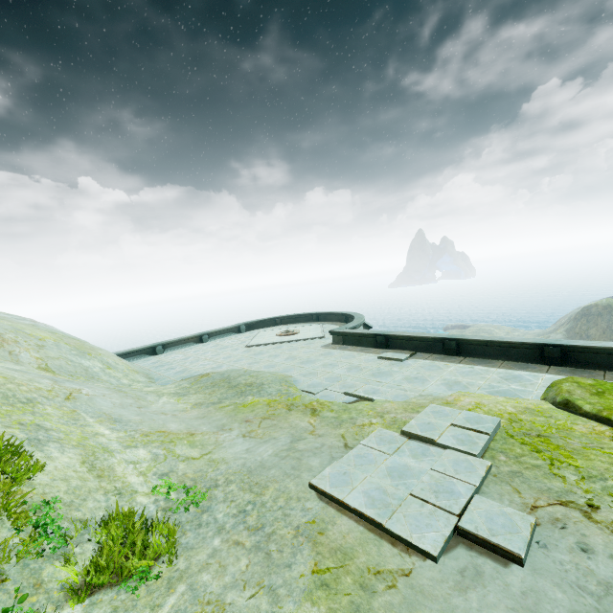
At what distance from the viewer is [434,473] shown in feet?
18.1

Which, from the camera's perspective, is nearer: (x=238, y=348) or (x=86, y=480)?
(x=86, y=480)

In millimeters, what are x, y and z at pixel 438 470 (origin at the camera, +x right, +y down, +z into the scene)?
(2392, 2983, 5566)

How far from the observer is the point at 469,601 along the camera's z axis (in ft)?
11.7

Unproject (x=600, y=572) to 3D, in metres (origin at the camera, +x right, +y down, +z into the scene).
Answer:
(3.53, 3.20, 3.69)

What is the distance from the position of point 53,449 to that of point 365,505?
5808 mm

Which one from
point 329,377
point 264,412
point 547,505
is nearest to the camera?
point 547,505

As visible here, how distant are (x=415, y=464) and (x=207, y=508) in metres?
3.91

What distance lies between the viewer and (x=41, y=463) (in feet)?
17.6

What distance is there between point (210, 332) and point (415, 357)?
17.6 m

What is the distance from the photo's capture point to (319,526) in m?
4.84

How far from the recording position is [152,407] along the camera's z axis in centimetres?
1003

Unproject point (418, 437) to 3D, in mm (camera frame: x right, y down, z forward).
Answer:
(2418, 2833, 6641)

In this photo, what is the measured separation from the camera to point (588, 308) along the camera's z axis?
130 ft

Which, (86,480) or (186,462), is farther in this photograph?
(186,462)

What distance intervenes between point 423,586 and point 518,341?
36.5 feet

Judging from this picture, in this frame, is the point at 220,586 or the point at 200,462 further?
the point at 200,462

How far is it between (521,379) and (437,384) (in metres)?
2.78

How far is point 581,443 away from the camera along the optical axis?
5.98 metres

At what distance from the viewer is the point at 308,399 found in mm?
10000

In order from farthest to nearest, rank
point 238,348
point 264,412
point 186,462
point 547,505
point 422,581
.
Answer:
point 238,348
point 264,412
point 186,462
point 547,505
point 422,581

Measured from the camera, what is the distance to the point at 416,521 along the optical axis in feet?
15.0

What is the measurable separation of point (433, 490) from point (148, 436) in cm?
655
